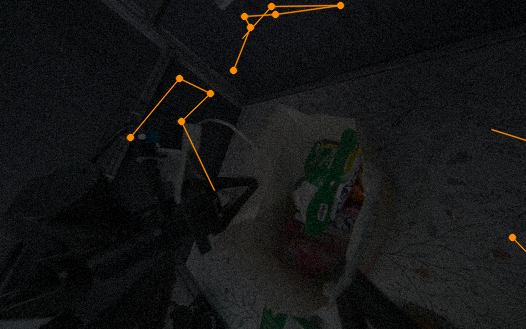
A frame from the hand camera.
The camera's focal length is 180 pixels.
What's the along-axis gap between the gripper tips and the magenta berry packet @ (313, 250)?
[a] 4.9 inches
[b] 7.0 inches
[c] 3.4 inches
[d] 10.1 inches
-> [a] 4.9 inches
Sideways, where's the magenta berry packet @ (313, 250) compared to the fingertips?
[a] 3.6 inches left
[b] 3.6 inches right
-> [b] 3.6 inches right
